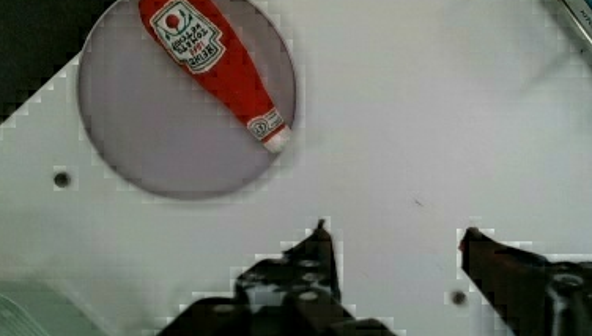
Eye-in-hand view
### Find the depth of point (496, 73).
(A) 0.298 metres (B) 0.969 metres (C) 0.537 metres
C

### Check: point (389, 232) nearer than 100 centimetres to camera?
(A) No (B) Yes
B

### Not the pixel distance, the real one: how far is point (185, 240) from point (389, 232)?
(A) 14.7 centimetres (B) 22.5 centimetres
B

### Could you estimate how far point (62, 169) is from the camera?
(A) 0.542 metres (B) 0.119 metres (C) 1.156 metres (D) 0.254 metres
A

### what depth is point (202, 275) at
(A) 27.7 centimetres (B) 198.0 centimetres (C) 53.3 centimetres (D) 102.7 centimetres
C

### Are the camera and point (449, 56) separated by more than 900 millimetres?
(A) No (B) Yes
A

